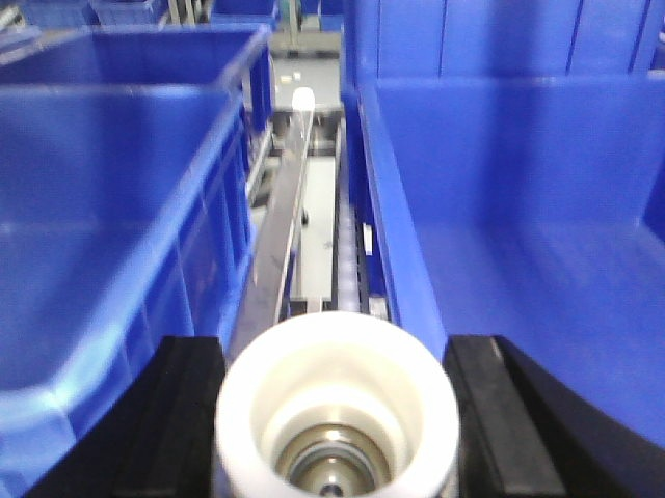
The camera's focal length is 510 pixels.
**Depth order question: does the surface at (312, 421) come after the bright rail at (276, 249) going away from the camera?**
No.

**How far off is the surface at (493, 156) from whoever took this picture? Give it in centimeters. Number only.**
55.5

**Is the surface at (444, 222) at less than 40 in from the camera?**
Yes.

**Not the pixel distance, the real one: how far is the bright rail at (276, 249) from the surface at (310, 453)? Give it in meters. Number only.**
0.455

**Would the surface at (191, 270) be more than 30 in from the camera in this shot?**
No.

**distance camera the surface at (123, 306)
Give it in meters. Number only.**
0.236

